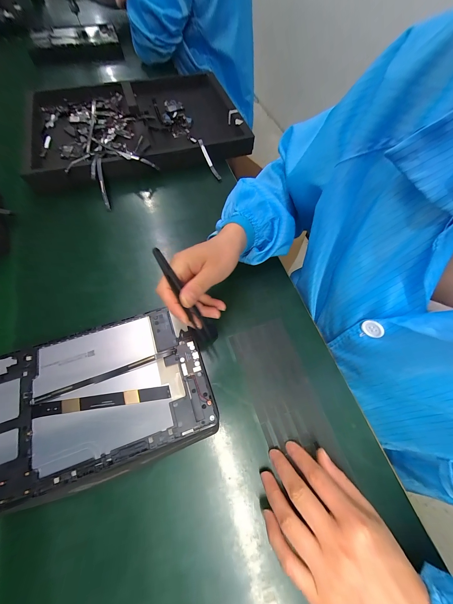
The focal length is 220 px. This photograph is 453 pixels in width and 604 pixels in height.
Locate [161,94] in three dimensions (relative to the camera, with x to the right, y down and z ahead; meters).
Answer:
(-0.158, -0.506, 0.539)

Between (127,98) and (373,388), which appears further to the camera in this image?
(127,98)

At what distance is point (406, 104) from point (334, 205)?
0.087 meters

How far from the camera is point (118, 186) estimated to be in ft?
1.375

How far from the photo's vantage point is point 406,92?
176 millimetres

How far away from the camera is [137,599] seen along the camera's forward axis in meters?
0.201

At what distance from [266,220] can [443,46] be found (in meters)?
0.188

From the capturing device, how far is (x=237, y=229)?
28.3 cm

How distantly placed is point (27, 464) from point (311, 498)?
27.1cm

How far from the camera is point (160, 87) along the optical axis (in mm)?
540

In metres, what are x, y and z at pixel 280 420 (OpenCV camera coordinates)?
(0.064, 0.141, 0.263)

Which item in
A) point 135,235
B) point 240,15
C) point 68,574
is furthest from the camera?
point 240,15

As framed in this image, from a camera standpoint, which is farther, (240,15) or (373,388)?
(240,15)

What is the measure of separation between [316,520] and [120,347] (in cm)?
25.3

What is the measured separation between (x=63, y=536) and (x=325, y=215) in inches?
16.62

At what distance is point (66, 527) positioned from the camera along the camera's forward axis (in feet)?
0.704

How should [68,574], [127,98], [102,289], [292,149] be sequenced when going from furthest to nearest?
[127,98] > [102,289] > [292,149] > [68,574]

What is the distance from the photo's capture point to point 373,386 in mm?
246

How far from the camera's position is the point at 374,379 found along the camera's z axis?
0.787 ft

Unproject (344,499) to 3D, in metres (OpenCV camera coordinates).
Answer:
(0.101, 0.169, 0.189)

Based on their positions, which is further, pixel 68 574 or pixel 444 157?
pixel 68 574

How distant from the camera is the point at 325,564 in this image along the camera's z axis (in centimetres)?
16.7

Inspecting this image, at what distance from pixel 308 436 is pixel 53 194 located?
1.815ft
